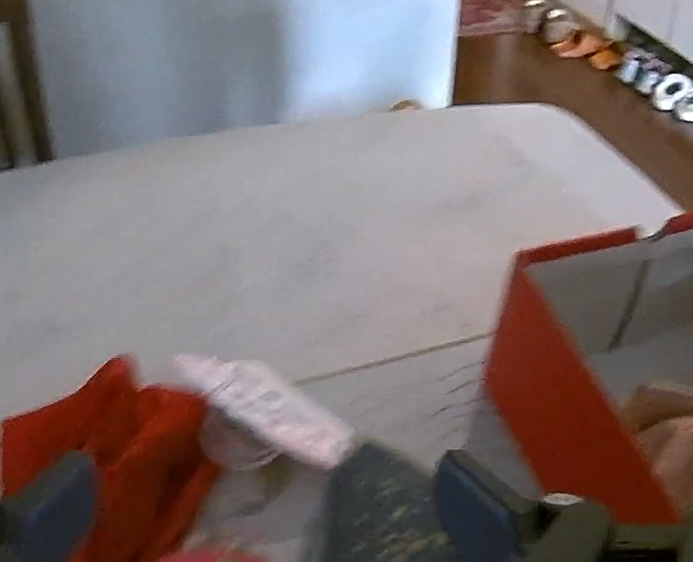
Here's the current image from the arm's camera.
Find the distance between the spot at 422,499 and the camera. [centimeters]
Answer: 37.4 centimeters
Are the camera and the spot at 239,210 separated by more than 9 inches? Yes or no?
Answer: yes
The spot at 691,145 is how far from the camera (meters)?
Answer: 2.127 meters
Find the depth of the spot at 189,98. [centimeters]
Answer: 130.4 centimeters
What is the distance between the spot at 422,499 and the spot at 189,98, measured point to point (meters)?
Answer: 1.098 meters
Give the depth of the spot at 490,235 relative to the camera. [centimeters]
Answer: 54.2 centimeters
